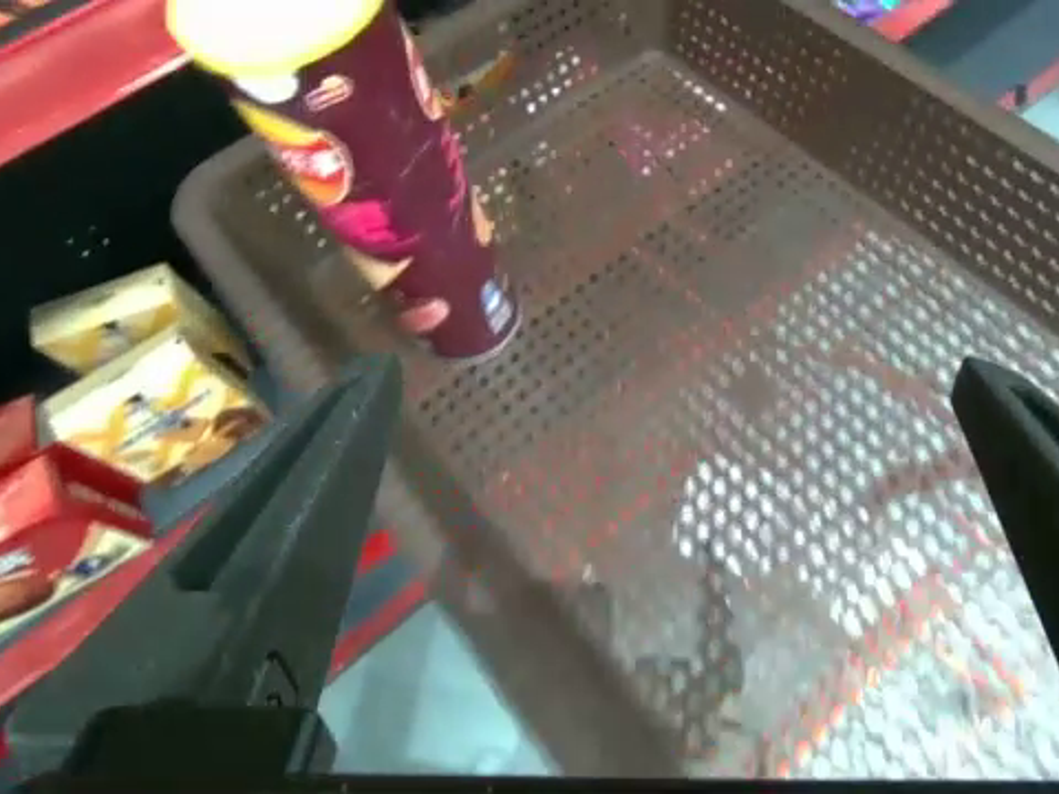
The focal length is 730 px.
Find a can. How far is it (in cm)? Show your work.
Position in the image: (382, 199)
Opposite edges: (306, 196), (435, 92)
Span in the image = sqrt((435 - 306)^2 + (196 - 92)^2) = 166 px
Actual span: about 6.6 cm
Distance = focal length * actual span / span in the image = 730 * 6.6 / 166 = 29.0 cm
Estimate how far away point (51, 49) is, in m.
0.355
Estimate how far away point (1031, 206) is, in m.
0.381
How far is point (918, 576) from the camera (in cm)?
36.3
